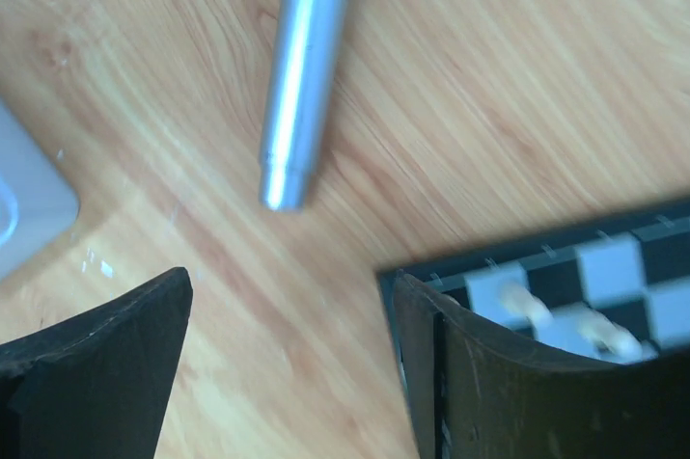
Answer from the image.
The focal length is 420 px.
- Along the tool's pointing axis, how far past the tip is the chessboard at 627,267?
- roughly 4.7 cm
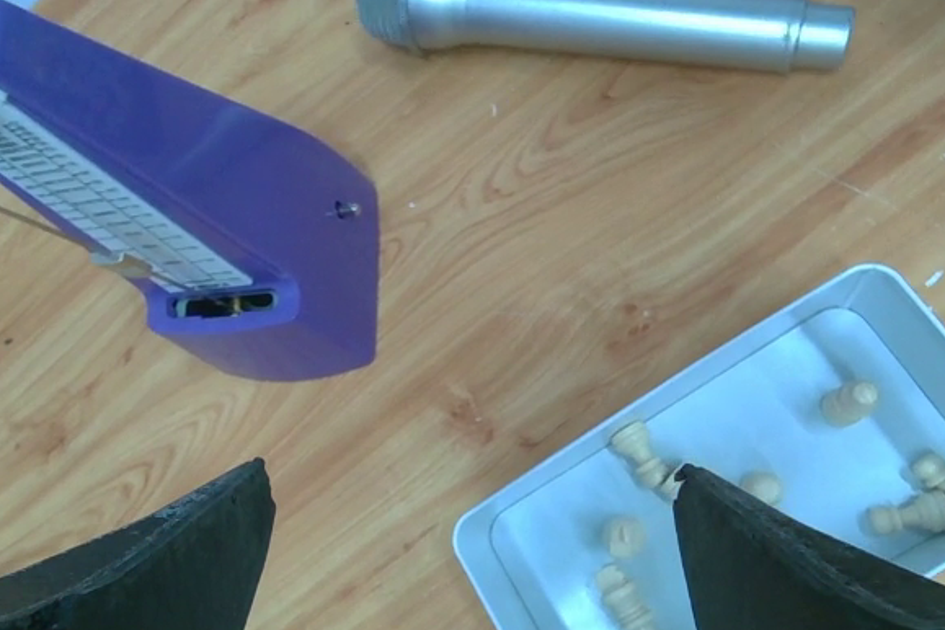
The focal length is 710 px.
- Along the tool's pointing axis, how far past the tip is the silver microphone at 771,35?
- roughly 23.5 cm
